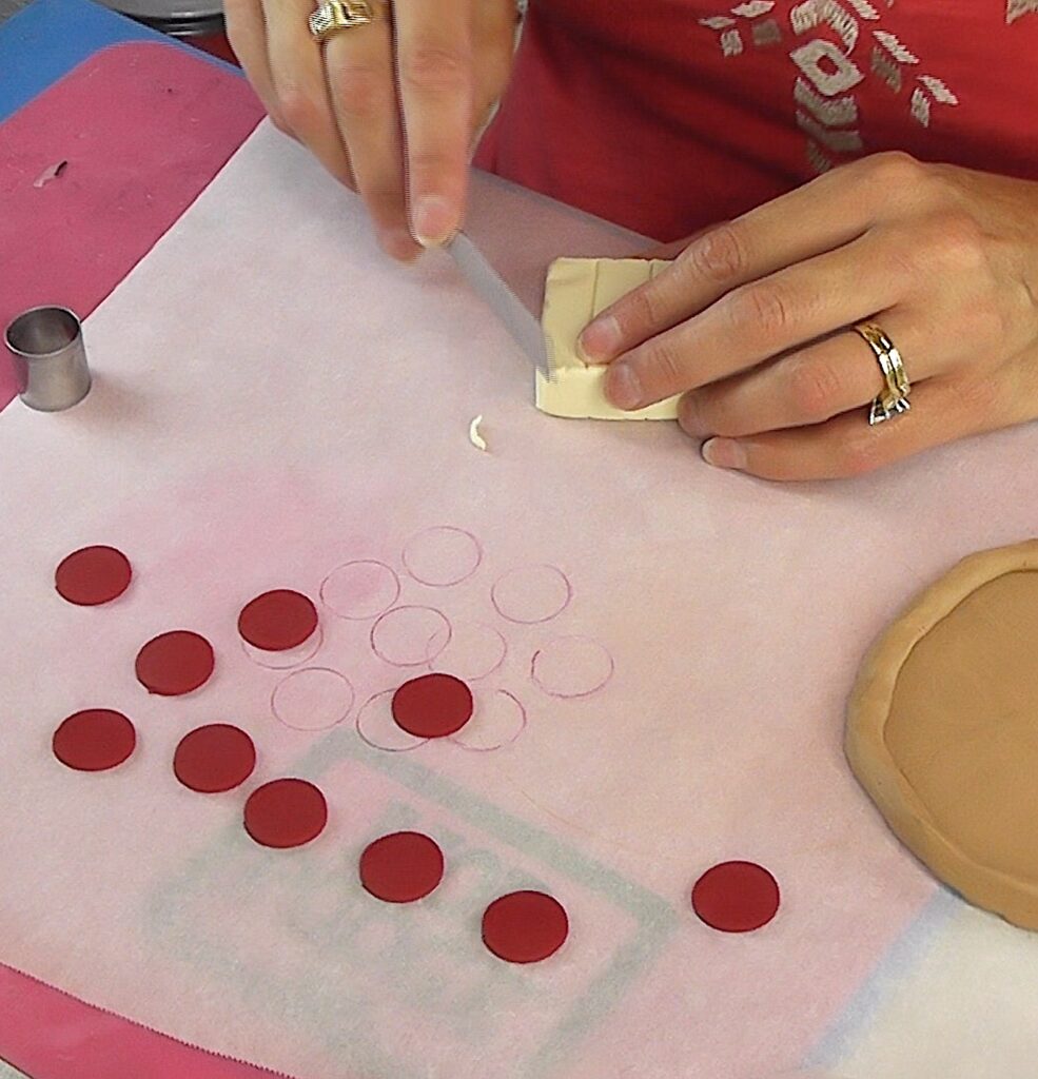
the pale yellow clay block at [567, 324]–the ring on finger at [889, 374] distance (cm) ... 8.6
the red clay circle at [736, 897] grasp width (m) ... 0.019
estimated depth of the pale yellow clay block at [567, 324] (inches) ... 25.2
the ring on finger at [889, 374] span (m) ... 0.023
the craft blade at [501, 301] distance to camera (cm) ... 64.9
